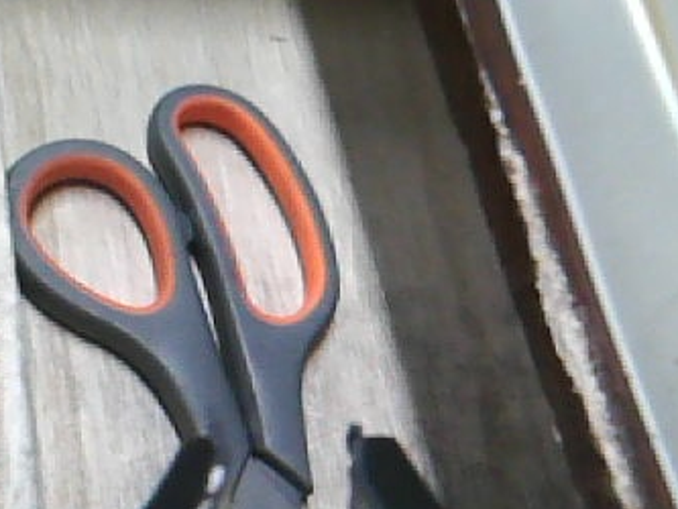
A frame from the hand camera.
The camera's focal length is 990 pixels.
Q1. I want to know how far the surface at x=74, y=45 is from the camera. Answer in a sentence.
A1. The range from the camera to the surface at x=74, y=45 is 9.4 inches.

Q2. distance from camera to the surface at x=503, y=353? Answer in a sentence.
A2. The surface at x=503, y=353 sits 10.0 inches from the camera.

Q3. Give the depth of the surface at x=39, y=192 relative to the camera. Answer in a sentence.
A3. By my estimate, the surface at x=39, y=192 is 8.6 inches from the camera.

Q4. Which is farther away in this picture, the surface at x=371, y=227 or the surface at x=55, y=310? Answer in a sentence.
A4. Comparing how far the surface at x=371, y=227 and the surface at x=55, y=310 are from the camera, the farther is the surface at x=371, y=227.

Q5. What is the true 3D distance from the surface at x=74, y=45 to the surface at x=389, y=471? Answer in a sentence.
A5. The surface at x=74, y=45 and the surface at x=389, y=471 are 6.7 inches apart.

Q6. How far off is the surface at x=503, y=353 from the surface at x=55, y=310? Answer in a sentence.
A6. The vector from the surface at x=55, y=310 to the surface at x=503, y=353 has a length of 4.4 inches.

